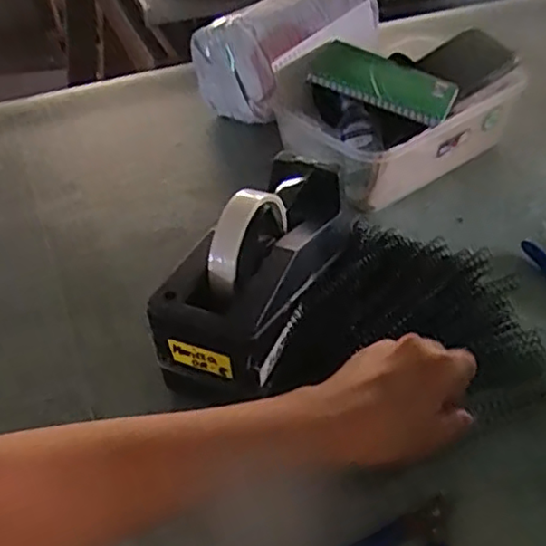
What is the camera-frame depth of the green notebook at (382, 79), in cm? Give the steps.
Opposite edges: (313, 58), (451, 109)
True span parallel to the image plane ≈ 14.0 cm
Span in pixels = √((451 − 313)² + (109 − 58)²) = 147 px
Focal length ≈ 640 px
Depth = focal length × true span ÷ span in pixels = 640 × 14.0 ÷ 147 = 61.0 cm
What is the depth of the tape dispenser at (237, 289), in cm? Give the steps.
Opposite edges: (309, 162), (180, 390)
True span parallel to the image plane ≈ 18.9 cm
Span in pixels = √((309 − 180)² + (390 − 162)²) = 262 px
Depth = focal length × true span ÷ span in pixels = 640 × 18.9 ÷ 262 = 46.2 cm
